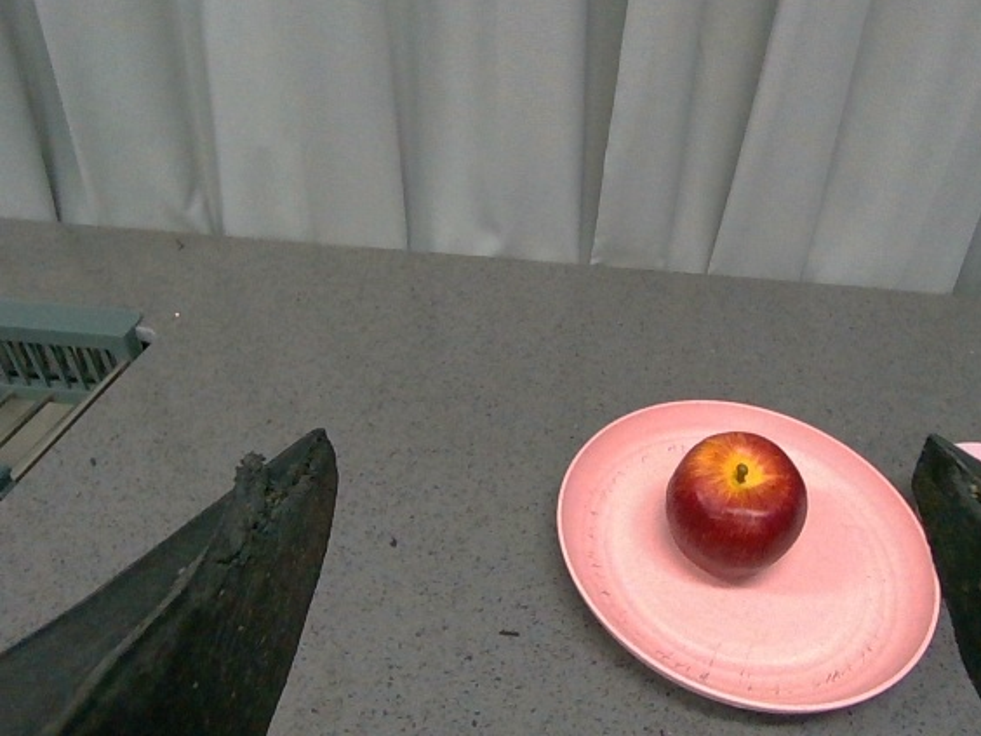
Operator: For someone facing the lens head-on, which arm, right or left, could reach the apple located at (736, 496) without crossing their body?
Robot: left
Operator: To back off from the apple located at (736, 496), should the gripper head left or right in the camera's view?
Robot: left
